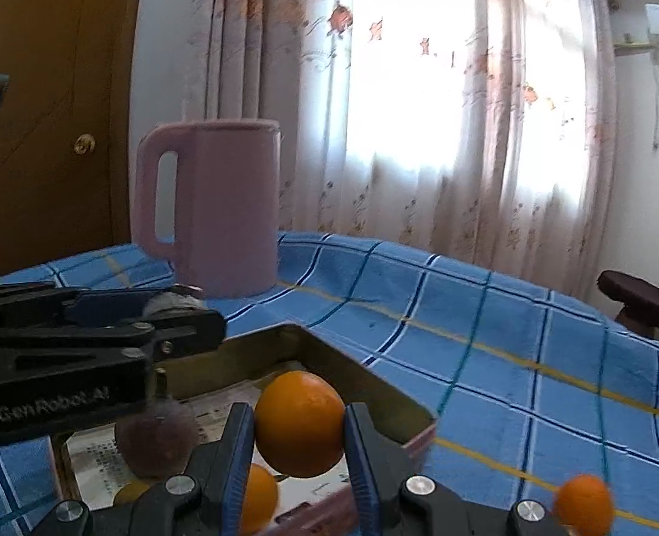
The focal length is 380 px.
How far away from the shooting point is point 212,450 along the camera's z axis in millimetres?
85

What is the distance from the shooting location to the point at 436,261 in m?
0.46

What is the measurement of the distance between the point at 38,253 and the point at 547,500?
3.920 feet

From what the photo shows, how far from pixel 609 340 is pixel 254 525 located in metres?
0.38

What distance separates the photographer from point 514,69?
4.224 ft

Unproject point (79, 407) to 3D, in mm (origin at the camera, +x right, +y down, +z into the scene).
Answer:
(-64, 34, 76)

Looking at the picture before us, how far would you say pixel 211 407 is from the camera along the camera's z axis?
0.24 metres

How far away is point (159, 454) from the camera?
0.16 m

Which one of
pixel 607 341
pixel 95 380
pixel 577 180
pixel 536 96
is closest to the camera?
pixel 95 380

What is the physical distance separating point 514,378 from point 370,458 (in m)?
0.29

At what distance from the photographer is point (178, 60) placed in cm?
82.5

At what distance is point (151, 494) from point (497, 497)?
0.696ft

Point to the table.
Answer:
(566, 361)

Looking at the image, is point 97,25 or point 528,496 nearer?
point 528,496

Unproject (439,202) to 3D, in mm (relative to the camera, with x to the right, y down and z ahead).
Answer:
(423, -259, 1387)

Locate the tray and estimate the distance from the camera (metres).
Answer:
[355, 364], 0.244 metres

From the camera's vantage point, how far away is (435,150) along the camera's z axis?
1.30 metres

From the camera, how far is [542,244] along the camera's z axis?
1.82 metres

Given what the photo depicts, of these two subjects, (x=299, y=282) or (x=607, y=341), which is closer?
(x=607, y=341)
